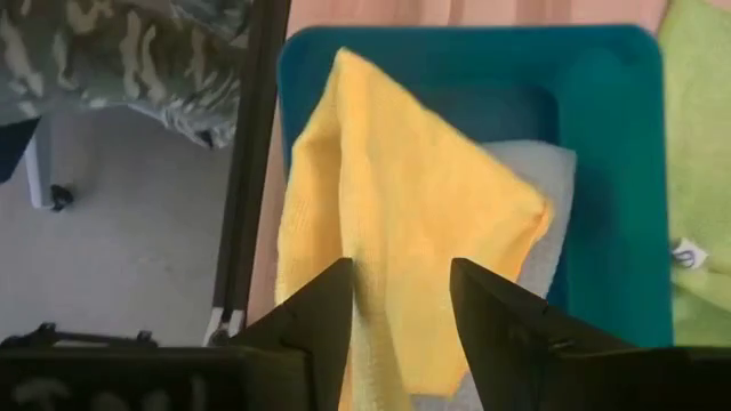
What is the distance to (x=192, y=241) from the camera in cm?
94.1

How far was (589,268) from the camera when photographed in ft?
0.761

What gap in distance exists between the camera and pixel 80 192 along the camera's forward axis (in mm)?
906

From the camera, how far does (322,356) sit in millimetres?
67

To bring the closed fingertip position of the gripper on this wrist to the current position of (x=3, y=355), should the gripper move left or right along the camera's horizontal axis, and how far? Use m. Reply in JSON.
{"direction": "left", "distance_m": 0.045}

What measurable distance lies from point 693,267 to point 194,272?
38.15 inches

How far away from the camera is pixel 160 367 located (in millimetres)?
35

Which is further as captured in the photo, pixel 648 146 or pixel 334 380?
pixel 648 146

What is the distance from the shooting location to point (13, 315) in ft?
2.947

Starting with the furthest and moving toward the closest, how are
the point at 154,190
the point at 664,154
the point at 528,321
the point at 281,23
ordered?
the point at 154,190 > the point at 281,23 > the point at 664,154 > the point at 528,321

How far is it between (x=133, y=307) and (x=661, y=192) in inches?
42.78

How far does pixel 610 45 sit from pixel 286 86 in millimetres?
168

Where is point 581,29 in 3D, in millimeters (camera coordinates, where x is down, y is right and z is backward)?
(-87, 104, -178)

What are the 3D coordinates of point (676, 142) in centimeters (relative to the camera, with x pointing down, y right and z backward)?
(-4.6, 21.4, -25.4)

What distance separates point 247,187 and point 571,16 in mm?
238

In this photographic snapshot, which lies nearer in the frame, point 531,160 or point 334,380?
point 334,380

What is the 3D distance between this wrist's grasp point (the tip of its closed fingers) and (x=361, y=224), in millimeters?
19

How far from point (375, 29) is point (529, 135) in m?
0.133

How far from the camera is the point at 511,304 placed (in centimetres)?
7.3

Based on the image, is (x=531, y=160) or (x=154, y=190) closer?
(x=531, y=160)

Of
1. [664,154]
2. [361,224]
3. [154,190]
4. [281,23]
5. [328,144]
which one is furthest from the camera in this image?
[154,190]

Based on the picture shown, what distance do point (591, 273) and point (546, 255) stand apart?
3.0 cm

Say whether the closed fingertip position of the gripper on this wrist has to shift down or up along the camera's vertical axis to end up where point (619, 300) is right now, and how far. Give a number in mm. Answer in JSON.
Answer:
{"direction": "down", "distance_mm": 35}

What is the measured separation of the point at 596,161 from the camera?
0.222 metres

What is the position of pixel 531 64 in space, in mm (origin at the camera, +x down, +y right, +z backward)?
(-84, 96, -215)

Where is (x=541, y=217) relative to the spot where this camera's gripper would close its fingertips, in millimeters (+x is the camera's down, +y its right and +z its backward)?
(-13, 83, -89)

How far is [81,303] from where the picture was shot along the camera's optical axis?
917 mm
